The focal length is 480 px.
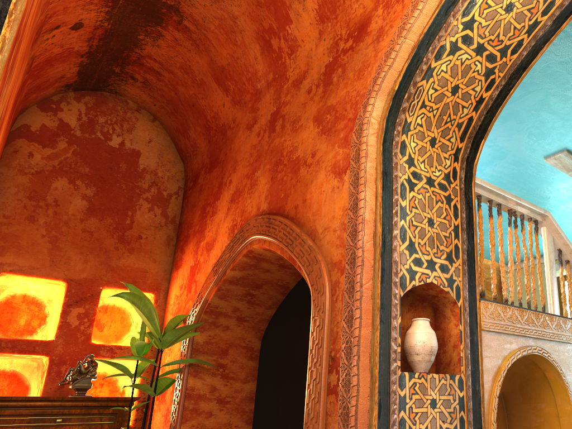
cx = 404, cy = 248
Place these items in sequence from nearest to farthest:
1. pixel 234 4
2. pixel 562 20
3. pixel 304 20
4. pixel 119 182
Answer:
pixel 562 20, pixel 304 20, pixel 234 4, pixel 119 182

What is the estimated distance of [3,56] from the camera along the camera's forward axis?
6.69 ft

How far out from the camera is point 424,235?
3.62 m

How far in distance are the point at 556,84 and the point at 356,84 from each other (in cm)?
246

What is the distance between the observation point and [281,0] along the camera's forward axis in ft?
15.2

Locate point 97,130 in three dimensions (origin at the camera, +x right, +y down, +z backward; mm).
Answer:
(-4043, -1565, -6301)

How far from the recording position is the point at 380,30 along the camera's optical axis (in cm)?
378

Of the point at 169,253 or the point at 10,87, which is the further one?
the point at 169,253

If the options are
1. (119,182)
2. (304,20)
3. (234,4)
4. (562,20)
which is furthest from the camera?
(119,182)

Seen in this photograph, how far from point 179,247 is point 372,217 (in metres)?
4.28

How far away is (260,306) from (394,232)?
283 centimetres

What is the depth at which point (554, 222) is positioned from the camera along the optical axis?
16.8ft

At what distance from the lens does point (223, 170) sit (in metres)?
5.82

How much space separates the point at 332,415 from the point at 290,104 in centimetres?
308

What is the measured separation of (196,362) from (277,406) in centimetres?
101

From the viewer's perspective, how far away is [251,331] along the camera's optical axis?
18.8 feet

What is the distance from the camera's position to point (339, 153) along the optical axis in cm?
383

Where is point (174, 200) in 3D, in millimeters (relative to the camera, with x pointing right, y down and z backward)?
(-3243, -689, -6780)

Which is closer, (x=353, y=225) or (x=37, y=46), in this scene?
(x=353, y=225)

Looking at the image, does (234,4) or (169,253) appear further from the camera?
(169,253)

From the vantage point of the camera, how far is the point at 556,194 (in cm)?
790

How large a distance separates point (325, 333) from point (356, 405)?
2.17ft

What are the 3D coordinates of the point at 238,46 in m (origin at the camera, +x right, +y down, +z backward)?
(-1.84, -2.24, -5.27)
